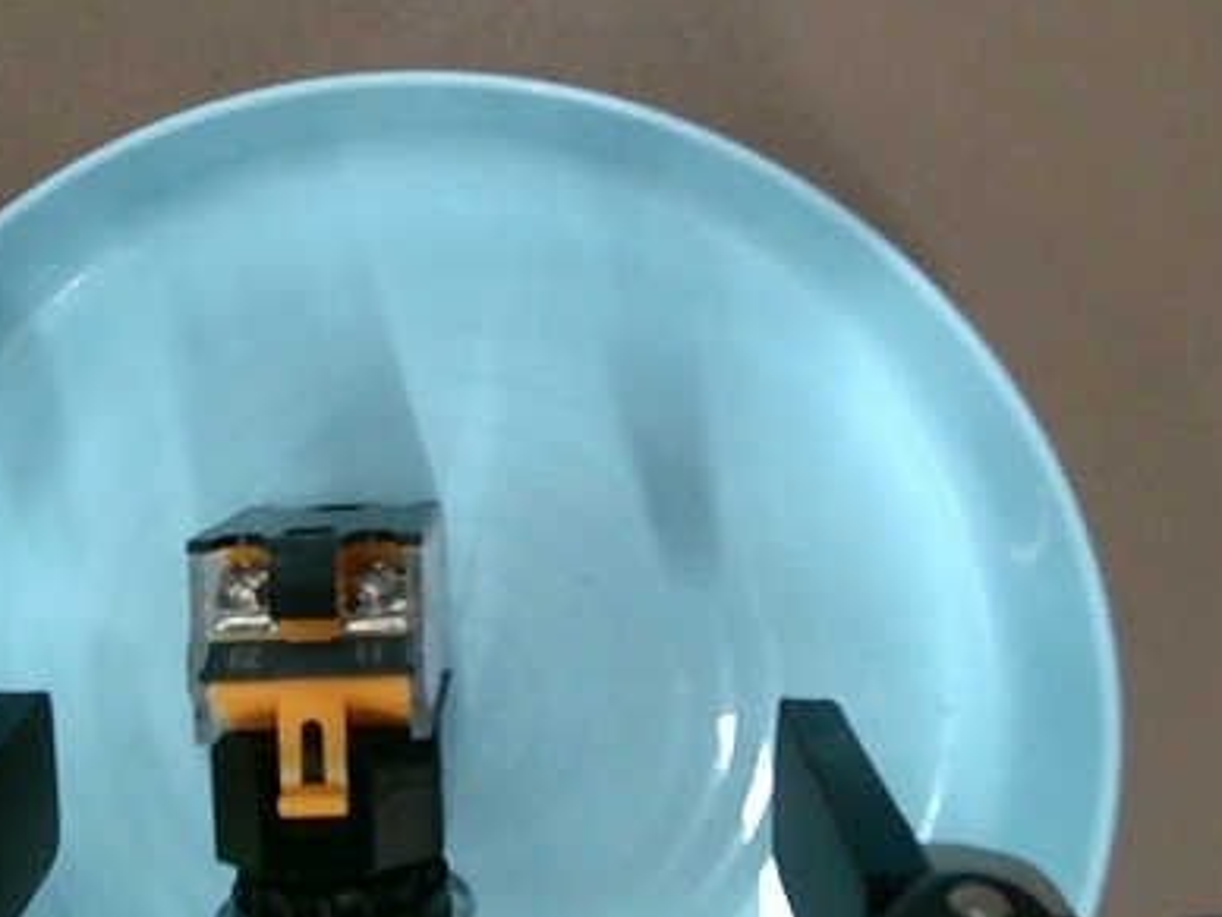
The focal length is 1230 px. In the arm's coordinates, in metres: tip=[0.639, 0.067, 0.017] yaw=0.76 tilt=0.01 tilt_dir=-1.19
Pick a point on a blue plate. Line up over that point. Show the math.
Blue plate: pixel (420, 212)
Where the gripper would land: (415, 765)
Offset right in the picture: about 0.002 m
Offset up in the picture: about 0.074 m
Picture right, in the arm's axes = (cos(yaw), sin(yaw)) = (cos(0.76), sin(0.76)) = (0.725, 0.689)
Picture up, in the arm's axes = (-sin(yaw), cos(yaw)) = (-0.689, 0.725)
Move = offset right * picture right + offset up * picture up = 0.002 * (0.725, 0.689) + 0.074 * (-0.689, 0.725) = (-0.050, 0.055) m
Target = tip + move = (0.639, 0.067) + (-0.050, 0.055) = (0.589, 0.122) m
Length of the move = sqrt((-0.050)^2 + 0.055^2) = 0.074 m
Lined up before the move (within 0.02 m)? 0.074 >= 0.02, so no
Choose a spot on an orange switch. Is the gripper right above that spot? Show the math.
Orange switch: pixel (319, 716)
Where the gripper would land: (415, 765)
Offset right in the picture: about -0.010 m
Offset up in the picture: about 0.014 m
Picture right, in the arm's axes = (cos(yaw), sin(yaw)) = (cos(0.76), sin(0.76)) = (0.725, 0.689)
Picture up, in the arm's axes = (-sin(yaw), cos(yaw)) = (-0.689, 0.725)
Move = offset right * picture right + offset up * picture up = -0.010 * (0.725, 0.689) + 0.014 * (-0.689, 0.725) = (-0.017, 0.003) m
Target = tip + move = (0.639, 0.067) + (-0.017, 0.003) = (0.622, 0.070) m
Length of the move = sqrt((-0.017)^2 + 0.003^2) = 0.017 m
Lined up (within 0.02 m)? 0.017 < 0.02, so yes
